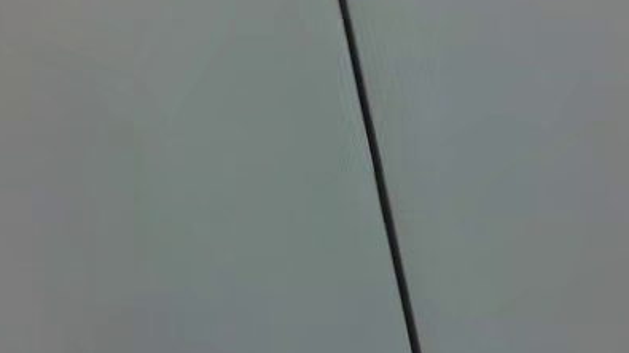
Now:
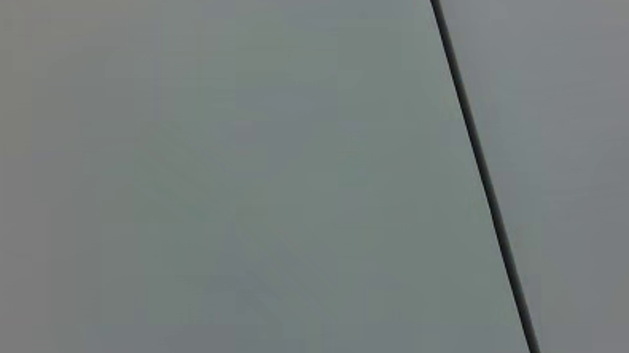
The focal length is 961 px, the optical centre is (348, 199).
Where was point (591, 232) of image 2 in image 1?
[466, 187]
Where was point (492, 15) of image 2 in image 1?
out of view
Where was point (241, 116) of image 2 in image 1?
[131, 54]
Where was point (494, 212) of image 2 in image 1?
[376, 163]
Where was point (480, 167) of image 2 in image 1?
[365, 119]
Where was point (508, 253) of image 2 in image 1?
[387, 203]
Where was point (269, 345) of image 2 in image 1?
[148, 282]
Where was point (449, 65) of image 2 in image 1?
[342, 17]
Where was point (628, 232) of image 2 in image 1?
[500, 189]
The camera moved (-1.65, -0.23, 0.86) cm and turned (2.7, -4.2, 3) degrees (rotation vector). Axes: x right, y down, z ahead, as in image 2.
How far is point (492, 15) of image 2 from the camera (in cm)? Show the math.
Same point in image 1: out of view, so can't triangulate
Depth by eye ≈ 37.7 cm
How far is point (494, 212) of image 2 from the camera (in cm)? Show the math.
Same point in image 1: (376, 163)
Lens distortion: small
Without the rotation = (376, 163) rotated by (-2.7, 4.2, -3) degrees = (446, 205)
Shift in x = 446 - 494 = -48 px
Pixels from centre = 446 - 348 = 98 px
Depth = (focal length × move right - pixels from centre × move ahead) / shift = (961 × (-1.65) - 98 × 0.86) / (-48) = (-1585.65 - 84.28) / (-48) = -1669.93 / (-48) = 34.8 cm
